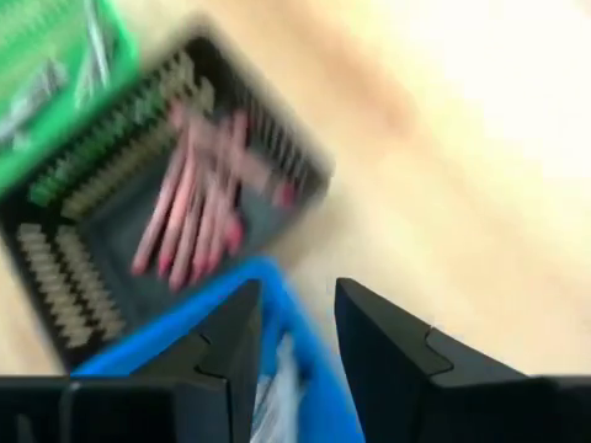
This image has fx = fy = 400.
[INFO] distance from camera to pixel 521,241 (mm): 202
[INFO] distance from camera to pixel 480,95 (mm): 220
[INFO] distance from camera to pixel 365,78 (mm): 234
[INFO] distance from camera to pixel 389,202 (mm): 217
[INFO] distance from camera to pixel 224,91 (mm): 231
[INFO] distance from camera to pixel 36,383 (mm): 33
